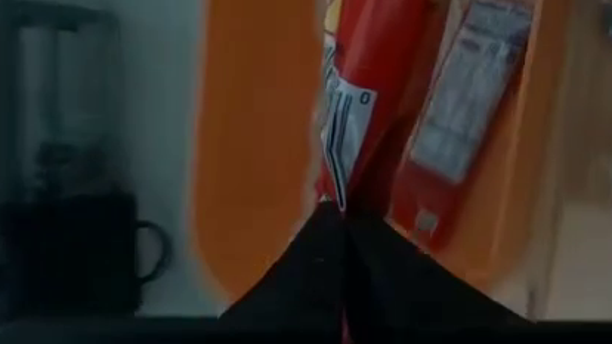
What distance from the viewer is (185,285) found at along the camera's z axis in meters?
2.068

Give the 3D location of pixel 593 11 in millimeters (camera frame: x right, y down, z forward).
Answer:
(144, -81, 235)

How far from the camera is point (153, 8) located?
216.6 centimetres

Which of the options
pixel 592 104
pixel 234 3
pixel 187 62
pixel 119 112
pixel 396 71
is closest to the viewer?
pixel 396 71

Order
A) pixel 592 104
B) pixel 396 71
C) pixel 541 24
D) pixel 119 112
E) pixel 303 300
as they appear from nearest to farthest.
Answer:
pixel 303 300 → pixel 396 71 → pixel 541 24 → pixel 592 104 → pixel 119 112

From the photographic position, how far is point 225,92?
12.22 inches

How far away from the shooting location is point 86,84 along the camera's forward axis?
2610 mm

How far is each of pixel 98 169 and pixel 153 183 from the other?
529 millimetres

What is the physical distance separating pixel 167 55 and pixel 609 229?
6.809 ft

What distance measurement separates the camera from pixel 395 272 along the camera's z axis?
0.073 m

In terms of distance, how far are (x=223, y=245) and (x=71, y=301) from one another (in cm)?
208.1

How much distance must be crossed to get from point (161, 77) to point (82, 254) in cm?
85.9

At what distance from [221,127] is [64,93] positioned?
108.24 inches

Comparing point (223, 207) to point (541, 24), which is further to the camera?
point (223, 207)

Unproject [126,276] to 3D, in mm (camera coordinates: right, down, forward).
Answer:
(-833, 484, 2235)

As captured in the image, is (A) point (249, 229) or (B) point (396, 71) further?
(A) point (249, 229)

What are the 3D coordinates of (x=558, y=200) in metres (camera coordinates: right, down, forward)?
(0.135, 0.015, 0.257)

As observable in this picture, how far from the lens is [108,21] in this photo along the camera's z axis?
2455 millimetres

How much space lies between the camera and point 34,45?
8.732ft

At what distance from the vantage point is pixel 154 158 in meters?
2.194

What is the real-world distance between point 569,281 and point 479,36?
140mm

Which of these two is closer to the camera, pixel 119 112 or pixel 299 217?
pixel 299 217

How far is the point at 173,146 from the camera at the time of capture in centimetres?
208.0
